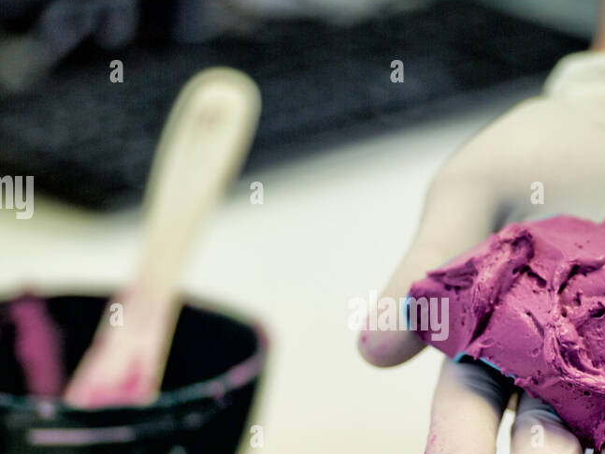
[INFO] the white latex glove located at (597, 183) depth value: 72 centimeters
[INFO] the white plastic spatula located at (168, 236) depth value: 74 centimeters
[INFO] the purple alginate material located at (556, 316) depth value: 63 centimeters
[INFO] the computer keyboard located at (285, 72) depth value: 110 centimeters
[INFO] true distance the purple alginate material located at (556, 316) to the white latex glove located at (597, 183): 10 centimeters
